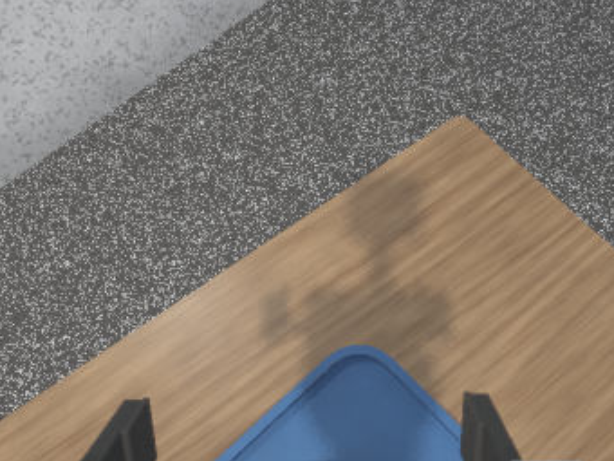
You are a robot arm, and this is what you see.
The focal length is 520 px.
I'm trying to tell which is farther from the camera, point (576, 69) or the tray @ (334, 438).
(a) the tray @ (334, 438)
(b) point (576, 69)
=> (b)
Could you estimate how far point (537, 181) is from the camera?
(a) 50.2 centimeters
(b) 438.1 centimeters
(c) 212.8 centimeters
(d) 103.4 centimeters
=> (a)
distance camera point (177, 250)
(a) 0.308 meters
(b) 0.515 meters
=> (b)
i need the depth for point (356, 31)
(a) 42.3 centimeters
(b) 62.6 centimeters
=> (b)
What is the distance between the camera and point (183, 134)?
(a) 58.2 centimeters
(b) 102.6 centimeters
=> (a)
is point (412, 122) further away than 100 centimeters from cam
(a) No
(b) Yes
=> (a)
